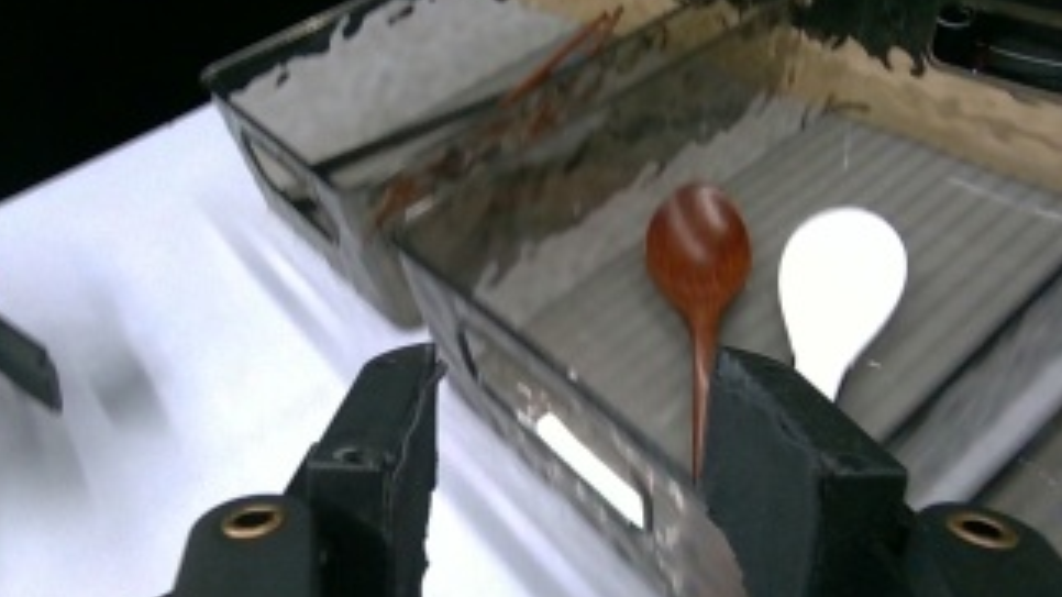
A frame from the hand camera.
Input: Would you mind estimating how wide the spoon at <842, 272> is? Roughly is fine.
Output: 4 centimeters
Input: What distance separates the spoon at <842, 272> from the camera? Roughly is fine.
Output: 26 centimeters
